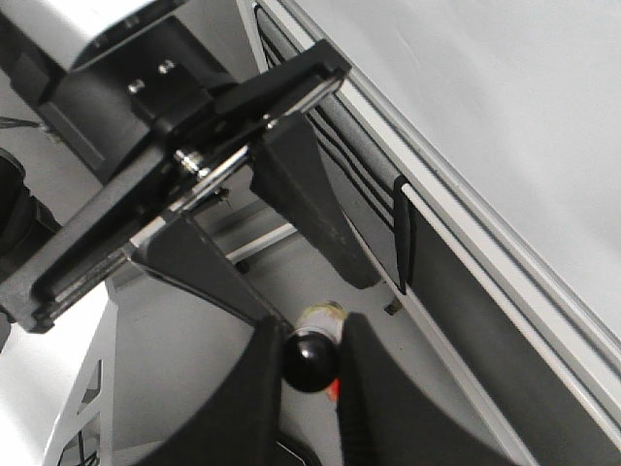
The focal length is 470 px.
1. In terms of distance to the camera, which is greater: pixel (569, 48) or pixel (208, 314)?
Pixel (208, 314)
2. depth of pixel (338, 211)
7.2 inches
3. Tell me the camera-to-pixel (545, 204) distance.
11.1 inches
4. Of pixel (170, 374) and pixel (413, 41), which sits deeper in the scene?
Pixel (170, 374)
